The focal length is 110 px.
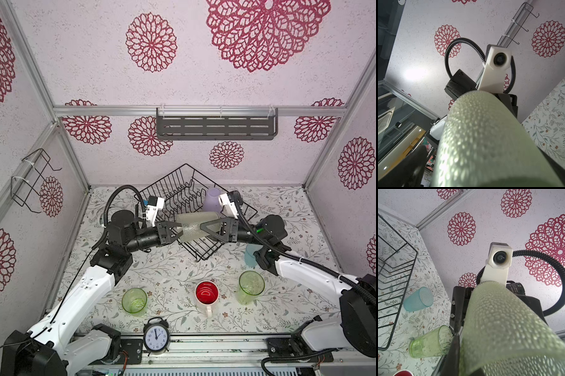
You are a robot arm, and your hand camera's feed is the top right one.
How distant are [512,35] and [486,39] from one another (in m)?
0.138

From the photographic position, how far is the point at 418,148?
0.296ft

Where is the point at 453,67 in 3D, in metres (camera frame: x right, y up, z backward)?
(-0.108, 0.152, -0.677)

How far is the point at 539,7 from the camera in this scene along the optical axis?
0.503 metres

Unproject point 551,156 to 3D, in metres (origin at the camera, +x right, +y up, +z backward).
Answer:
(0.292, -0.217, -0.375)

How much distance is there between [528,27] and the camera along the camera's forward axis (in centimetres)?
53.7

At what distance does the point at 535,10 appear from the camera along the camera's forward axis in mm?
508

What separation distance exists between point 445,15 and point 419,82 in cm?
42.6

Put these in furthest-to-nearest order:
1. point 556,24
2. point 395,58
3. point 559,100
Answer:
1. point 395,58
2. point 556,24
3. point 559,100

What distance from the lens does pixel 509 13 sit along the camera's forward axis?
0.533 meters

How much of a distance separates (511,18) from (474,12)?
0.655ft

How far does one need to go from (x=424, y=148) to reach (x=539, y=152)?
90 millimetres

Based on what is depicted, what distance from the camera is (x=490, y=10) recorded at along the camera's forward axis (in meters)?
0.546

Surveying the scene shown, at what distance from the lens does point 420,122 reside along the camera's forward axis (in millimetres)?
916

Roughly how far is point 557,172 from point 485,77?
14.6 cm

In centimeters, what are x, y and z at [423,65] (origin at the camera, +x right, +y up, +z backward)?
(-30.7, 17.1, -71.2)

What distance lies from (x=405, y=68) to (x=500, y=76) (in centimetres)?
75.6

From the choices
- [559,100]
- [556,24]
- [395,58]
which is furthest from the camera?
[395,58]

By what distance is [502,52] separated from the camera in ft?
0.525

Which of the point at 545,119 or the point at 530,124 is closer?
the point at 545,119

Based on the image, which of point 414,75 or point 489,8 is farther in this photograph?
point 414,75

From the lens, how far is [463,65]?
66.2 centimetres

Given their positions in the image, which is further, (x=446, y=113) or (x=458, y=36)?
(x=446, y=113)
